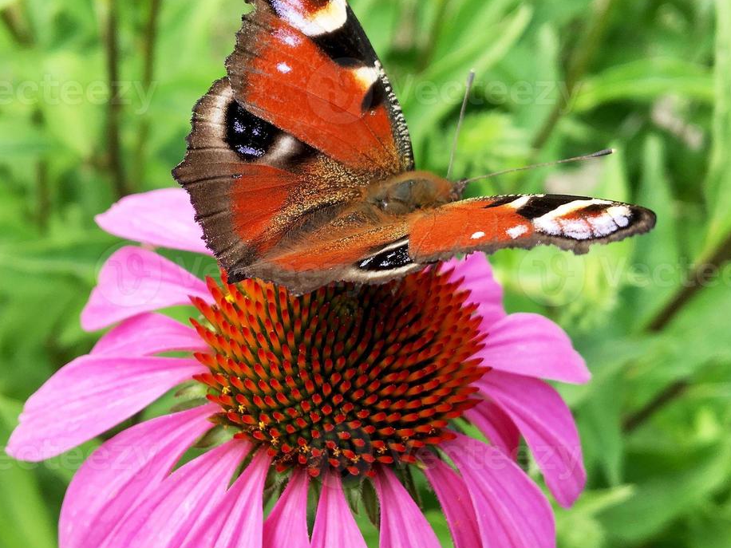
Seen from the camera, the spiky flower disc lies at a depth of 13.3 cm.
The camera depth at the spot at pixel x=44, y=307 is 21.3 cm.
In this image, the depth of the spot at pixel x=283, y=214 is roughly 13.9 cm.
